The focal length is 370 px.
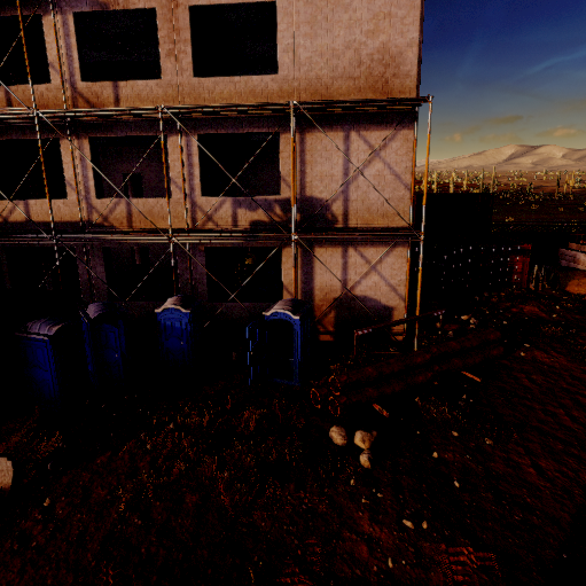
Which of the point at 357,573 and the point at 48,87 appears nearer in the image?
the point at 357,573

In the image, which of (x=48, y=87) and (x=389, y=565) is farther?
(x=48, y=87)

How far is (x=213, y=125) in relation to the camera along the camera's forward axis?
40.4 ft

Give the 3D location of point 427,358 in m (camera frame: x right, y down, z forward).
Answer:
(3.94, 1.88, 11.06)

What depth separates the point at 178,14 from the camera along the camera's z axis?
11347 mm

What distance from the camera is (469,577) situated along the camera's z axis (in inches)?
240

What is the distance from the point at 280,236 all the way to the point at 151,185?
13.0 meters

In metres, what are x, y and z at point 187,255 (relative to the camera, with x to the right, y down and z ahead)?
(-4.00, -1.47, 13.73)

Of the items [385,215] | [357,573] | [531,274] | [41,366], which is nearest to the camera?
[357,573]

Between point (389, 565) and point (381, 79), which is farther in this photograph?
point (381, 79)

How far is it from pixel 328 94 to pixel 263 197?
4.09 metres

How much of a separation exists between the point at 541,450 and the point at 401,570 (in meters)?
4.67

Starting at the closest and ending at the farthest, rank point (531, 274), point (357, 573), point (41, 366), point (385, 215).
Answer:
point (357, 573)
point (41, 366)
point (385, 215)
point (531, 274)

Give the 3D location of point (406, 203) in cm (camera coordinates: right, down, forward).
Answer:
(397, -317, 1271)

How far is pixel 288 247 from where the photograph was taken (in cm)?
1342

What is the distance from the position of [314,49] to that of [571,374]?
43.3ft

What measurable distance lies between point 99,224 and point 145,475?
31.5 feet

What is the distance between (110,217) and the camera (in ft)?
44.3

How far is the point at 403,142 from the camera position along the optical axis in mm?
12121

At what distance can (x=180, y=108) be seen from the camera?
11.0 metres

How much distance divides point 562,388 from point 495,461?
4.48 meters

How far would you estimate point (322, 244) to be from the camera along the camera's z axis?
43.7 feet

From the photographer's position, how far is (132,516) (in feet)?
23.3
